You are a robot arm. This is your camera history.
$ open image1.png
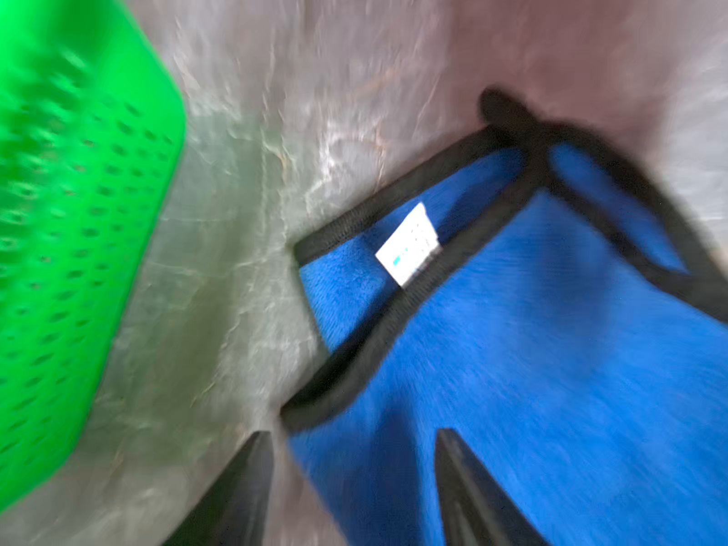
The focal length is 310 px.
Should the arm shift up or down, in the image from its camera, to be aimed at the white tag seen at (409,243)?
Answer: I'd say up.
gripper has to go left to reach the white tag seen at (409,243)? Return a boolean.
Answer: False
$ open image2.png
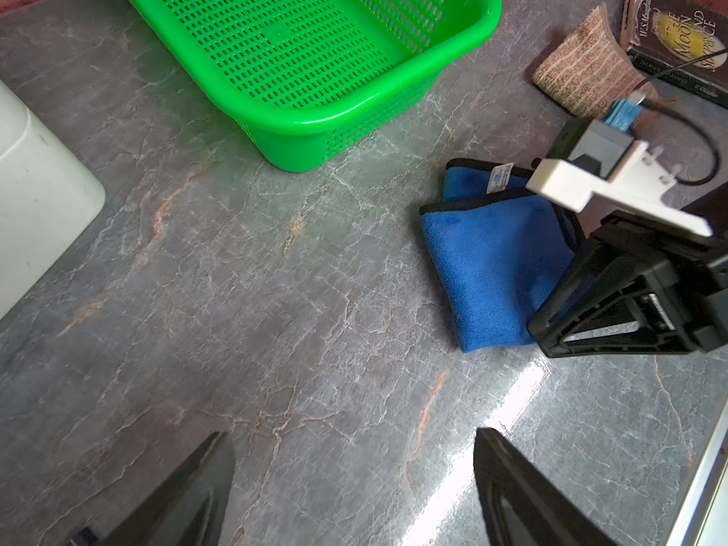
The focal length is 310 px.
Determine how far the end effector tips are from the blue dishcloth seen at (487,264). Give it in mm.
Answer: 213 mm from the fingertips.
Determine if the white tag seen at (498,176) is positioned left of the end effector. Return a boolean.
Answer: False
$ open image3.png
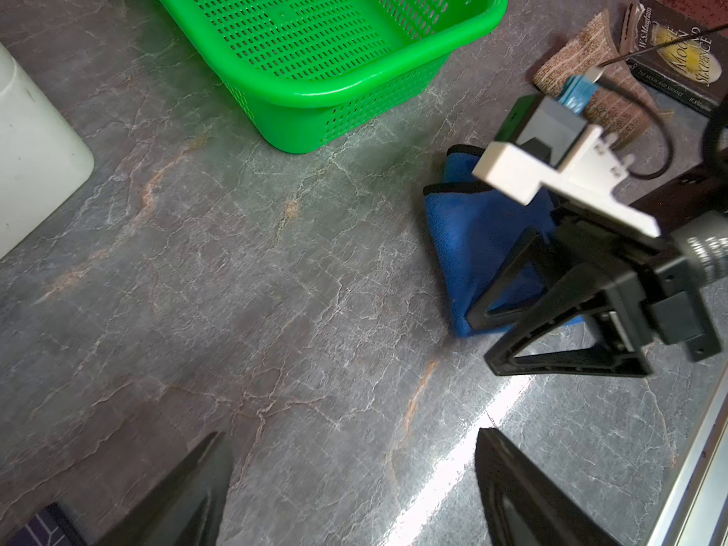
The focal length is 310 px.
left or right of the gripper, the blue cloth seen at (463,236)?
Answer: From what I can see, right.
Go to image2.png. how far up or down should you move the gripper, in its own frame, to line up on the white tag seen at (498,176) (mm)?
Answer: It's 30 mm up.
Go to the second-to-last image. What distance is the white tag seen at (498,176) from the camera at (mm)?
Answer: It's about 296 mm away.
